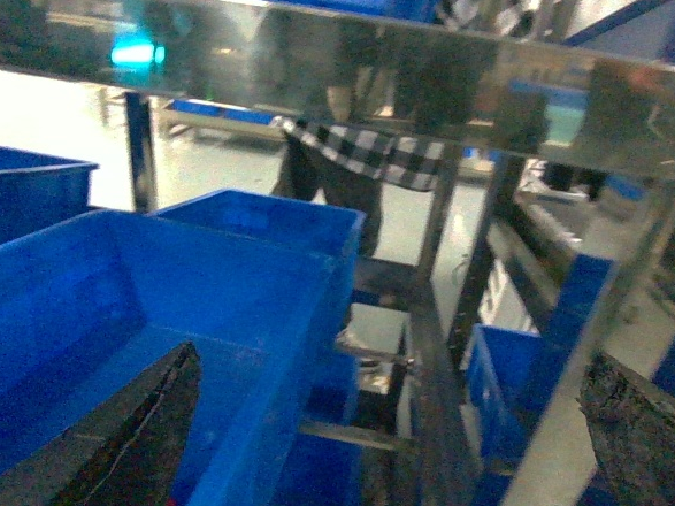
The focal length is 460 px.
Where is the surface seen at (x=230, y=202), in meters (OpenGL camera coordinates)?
(-0.243, 0.114, -1.059)

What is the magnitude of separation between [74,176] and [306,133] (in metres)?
0.538

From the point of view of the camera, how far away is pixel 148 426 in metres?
0.076

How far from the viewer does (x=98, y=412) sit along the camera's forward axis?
2.98 inches

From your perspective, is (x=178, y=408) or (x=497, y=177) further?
(x=497, y=177)

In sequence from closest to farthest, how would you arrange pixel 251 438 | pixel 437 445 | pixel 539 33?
pixel 251 438
pixel 437 445
pixel 539 33

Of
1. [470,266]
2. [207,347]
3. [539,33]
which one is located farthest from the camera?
[470,266]

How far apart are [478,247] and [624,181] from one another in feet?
2.564

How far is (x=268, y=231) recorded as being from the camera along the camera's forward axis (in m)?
1.078

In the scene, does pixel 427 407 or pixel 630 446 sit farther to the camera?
pixel 427 407

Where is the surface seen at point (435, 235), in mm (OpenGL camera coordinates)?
(213, 38, -1002)

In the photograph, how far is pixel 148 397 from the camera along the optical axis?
80mm

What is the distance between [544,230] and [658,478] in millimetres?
796

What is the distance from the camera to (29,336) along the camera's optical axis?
53.1 centimetres

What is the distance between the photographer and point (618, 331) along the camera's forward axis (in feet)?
0.677

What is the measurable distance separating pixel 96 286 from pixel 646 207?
64.2cm

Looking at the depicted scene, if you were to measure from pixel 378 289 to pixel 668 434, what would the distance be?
0.992 metres

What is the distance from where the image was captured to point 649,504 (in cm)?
7.7

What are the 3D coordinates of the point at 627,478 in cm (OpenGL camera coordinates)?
(5.3, -4.2, -8.3)

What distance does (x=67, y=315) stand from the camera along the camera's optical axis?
0.586 meters

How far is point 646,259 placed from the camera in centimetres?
19.1

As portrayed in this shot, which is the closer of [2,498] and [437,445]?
[2,498]

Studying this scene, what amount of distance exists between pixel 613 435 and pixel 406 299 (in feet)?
3.167
